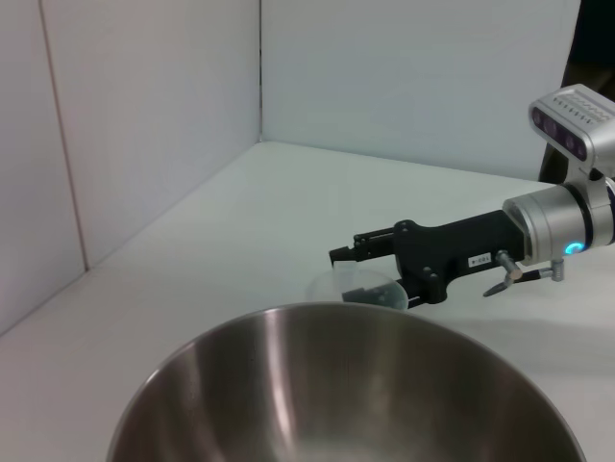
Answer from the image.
In the real scene, the spot at column 114, row 50 and the spot at column 410, row 17 are separated by 38 cm, point to point.
Of the spot at column 114, row 50 and the spot at column 410, row 17, the shallower in depth is the spot at column 114, row 50.
Of the spot at column 162, row 409 and the spot at column 182, row 98, the one nearer the lens is the spot at column 162, row 409.
Out of the spot at column 254, row 370 and the spot at column 504, row 296, the one further from the camera is the spot at column 504, row 296.
The camera is separated from the spot at column 119, row 352 by 46 cm.
The real-world distance between the spot at column 254, row 370 and the spot at column 162, row 409 is approximately 6 cm.
